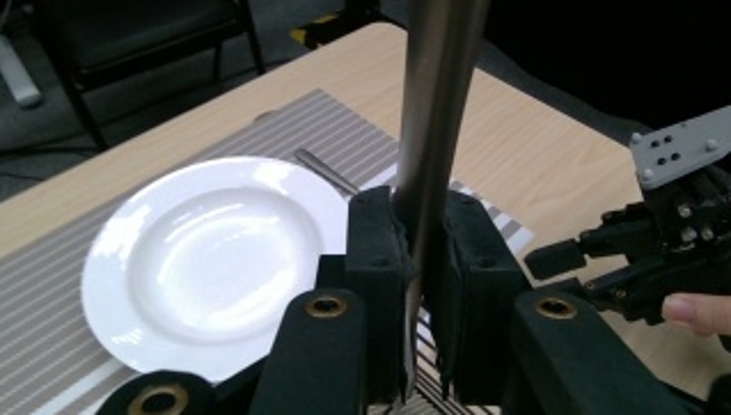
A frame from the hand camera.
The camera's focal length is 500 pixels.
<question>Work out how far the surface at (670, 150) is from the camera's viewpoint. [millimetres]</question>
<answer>The depth is 279 mm.</answer>
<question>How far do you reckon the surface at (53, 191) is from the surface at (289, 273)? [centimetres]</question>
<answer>My estimate is 25.7 cm.</answer>
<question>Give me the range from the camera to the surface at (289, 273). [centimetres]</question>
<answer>40.7 cm, roughly.</answer>
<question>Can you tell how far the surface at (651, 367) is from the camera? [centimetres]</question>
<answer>I'd say 36.1 cm.</answer>
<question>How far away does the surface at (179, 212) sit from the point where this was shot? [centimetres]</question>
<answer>Roughly 43.0 cm from the viewpoint.</answer>
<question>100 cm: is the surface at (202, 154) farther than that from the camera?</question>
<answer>no</answer>
